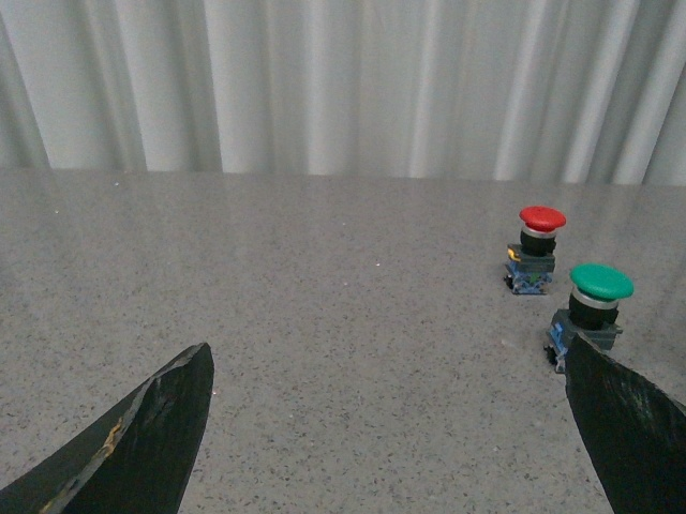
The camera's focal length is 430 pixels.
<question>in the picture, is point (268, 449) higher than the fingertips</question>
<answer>No</answer>
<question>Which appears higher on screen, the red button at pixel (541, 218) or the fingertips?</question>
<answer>The red button at pixel (541, 218)</answer>
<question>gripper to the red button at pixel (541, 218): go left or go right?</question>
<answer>Right</answer>
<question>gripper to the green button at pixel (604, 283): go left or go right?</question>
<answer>Right</answer>
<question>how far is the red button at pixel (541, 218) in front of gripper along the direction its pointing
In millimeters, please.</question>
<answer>254 millimeters</answer>
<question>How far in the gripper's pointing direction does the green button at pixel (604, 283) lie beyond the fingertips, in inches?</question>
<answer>6.1 inches</answer>
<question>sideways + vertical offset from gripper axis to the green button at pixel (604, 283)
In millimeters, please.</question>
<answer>160 millimeters right, 79 millimeters down</answer>
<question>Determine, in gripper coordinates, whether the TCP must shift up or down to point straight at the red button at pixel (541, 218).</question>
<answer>Down</answer>
